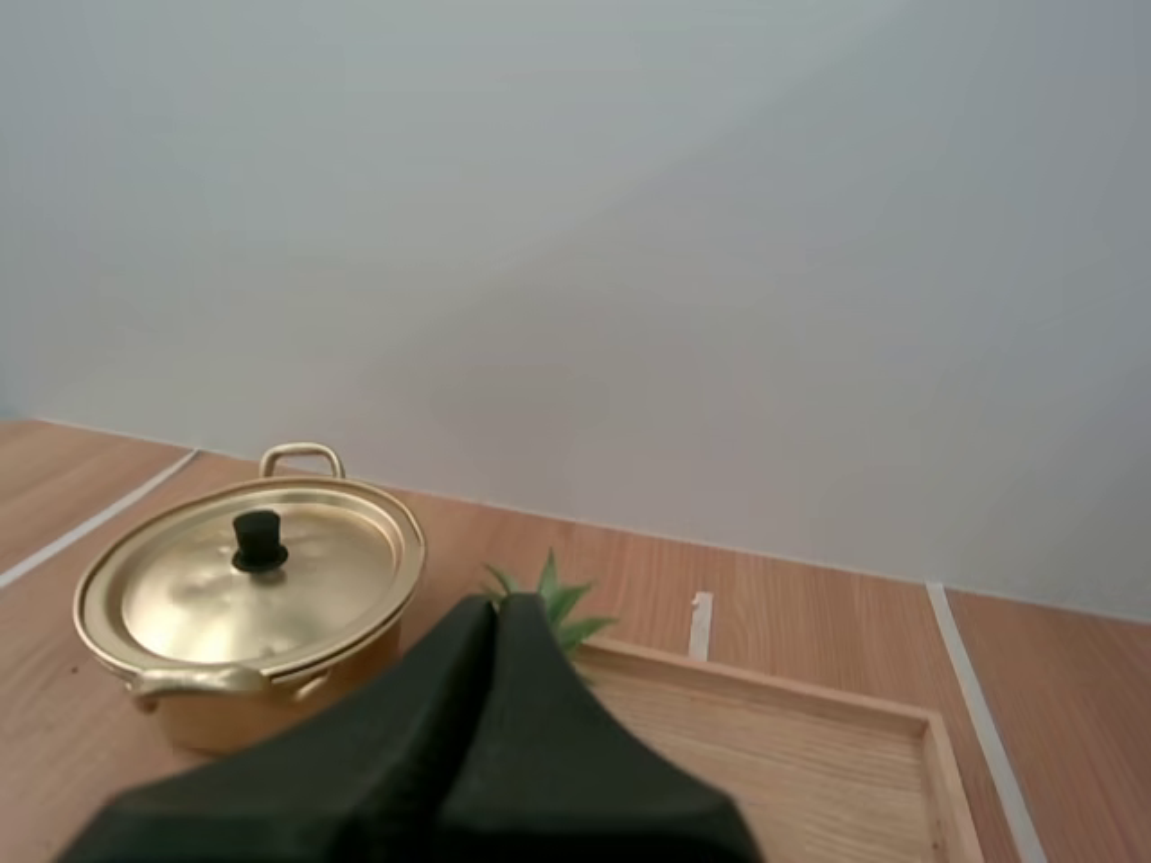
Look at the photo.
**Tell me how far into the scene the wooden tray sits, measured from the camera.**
38.9 centimeters.

